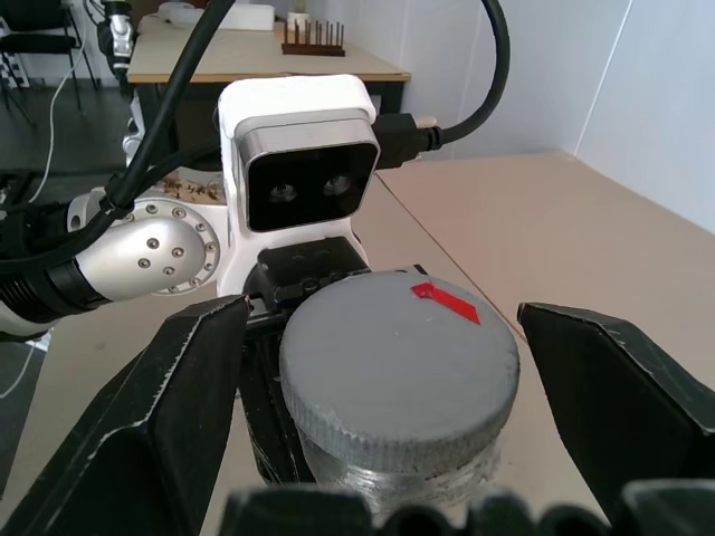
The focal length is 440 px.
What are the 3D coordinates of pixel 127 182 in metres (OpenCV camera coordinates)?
(-0.073, -0.028, 0.144)

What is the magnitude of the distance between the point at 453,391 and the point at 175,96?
0.379 feet

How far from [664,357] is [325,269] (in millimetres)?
105

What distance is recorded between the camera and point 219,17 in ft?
0.436

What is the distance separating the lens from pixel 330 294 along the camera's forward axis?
0.352 feet

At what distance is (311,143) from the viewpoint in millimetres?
123

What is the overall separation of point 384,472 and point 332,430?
0.040ft

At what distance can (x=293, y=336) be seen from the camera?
95mm

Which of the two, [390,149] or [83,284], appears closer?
[390,149]

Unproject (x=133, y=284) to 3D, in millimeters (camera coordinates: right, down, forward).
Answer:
(-108, 8, 220)

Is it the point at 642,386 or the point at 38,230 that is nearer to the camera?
the point at 642,386

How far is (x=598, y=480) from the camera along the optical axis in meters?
0.074

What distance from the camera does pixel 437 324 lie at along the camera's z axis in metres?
0.096

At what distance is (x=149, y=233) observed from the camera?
0.209 m

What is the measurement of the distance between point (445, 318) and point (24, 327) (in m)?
0.235

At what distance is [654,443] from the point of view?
0.063 metres

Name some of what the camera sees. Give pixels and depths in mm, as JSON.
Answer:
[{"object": "lid", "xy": [399, 380], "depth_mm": 84}]
